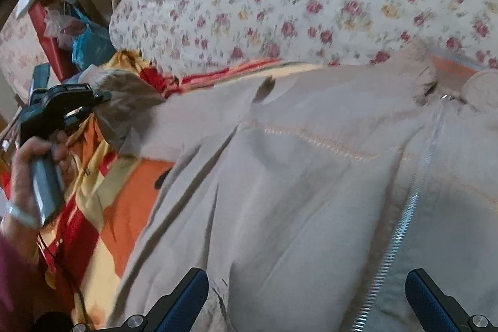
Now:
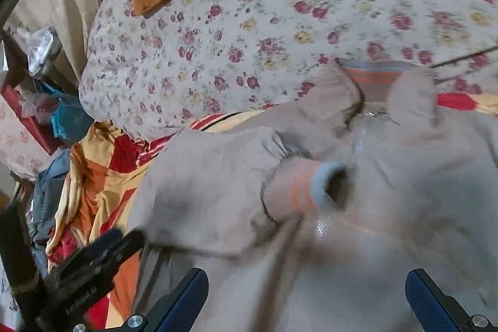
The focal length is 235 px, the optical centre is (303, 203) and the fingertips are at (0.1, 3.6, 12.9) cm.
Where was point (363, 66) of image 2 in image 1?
[443, 53]
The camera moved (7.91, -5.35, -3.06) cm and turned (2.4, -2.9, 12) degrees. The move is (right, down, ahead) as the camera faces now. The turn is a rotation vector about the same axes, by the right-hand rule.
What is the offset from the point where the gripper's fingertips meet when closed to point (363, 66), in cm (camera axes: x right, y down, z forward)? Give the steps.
In image 1: (443, 53)
Lens distortion: too large to triangulate
Depth ≈ 26.4 cm
Right of the camera ≈ 8.0 cm
Down from the camera ≈ -18.1 cm
From the fingertips = (right, down, depth) - fingertips = (8.0, -18.1, 26.4) - (0.1, 3.6, 12.9) = (7.9, -21.7, 13.5) cm
Between the fingers? no
